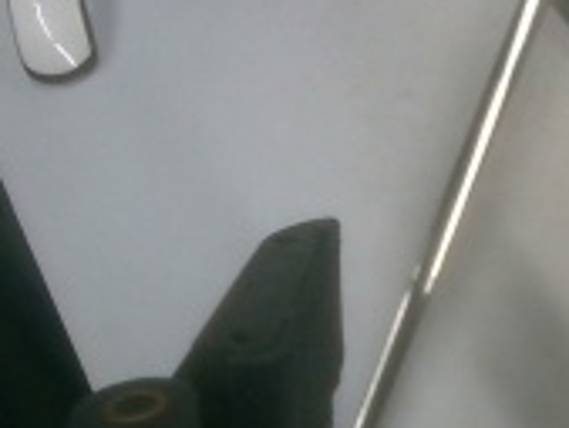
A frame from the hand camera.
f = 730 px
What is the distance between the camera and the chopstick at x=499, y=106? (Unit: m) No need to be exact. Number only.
0.15
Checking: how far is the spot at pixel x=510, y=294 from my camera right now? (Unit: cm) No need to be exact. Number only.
14
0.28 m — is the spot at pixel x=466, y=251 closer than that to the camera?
yes
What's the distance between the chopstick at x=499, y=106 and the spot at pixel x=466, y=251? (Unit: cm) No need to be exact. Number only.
3
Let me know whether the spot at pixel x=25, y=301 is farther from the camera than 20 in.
no
